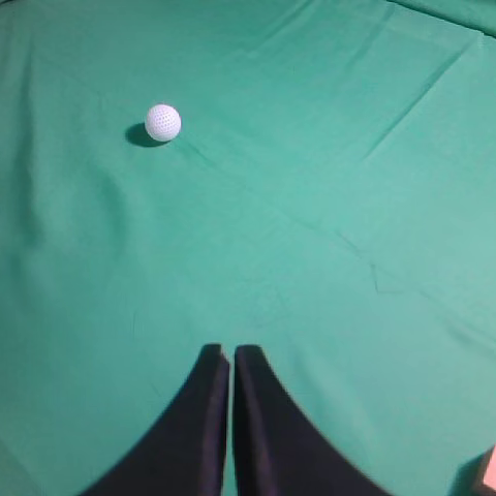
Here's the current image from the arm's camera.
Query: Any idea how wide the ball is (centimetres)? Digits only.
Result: 4.0
